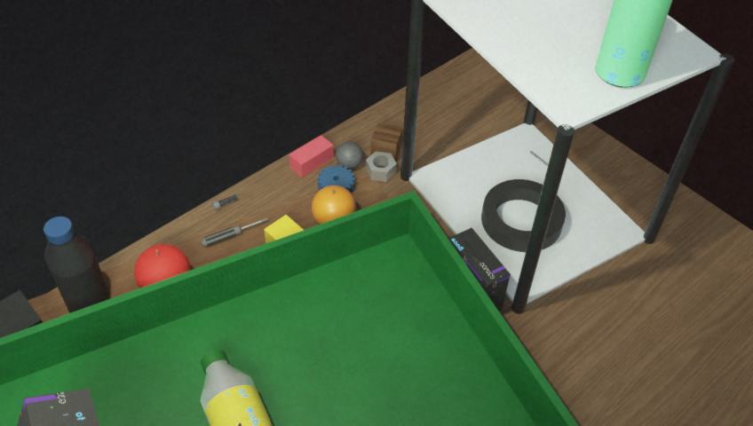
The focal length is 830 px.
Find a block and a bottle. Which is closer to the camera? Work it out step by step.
Block: pixel (311, 156), depth ≈ 118.3 cm
Bottle: pixel (74, 265), depth ≈ 94.9 cm
Comparison: 94.9 < 118.3
Closer to the camera: bottle
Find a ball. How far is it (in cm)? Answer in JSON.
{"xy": [349, 154], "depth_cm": 117.5}
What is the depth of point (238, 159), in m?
2.09
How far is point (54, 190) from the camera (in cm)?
200.6
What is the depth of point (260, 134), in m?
2.15
